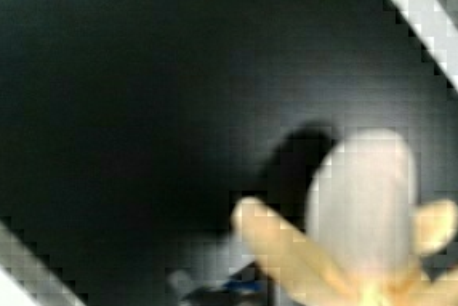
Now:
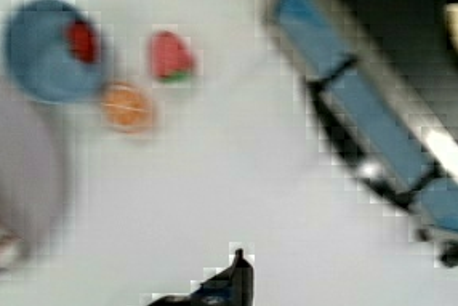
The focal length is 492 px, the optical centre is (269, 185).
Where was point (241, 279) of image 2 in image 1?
on the gripper
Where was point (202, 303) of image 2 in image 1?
on the gripper
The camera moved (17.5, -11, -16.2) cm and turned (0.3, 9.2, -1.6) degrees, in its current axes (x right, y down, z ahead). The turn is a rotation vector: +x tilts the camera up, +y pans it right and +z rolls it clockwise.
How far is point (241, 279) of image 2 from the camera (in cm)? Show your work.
Same point in image 1: it moves with the camera, so can't triangulate
Depth by eye ≈ 13.6 cm
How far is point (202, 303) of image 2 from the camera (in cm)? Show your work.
Same point in image 1: it moves with the camera, so can't triangulate
Depth by eye ≈ 12.1 cm
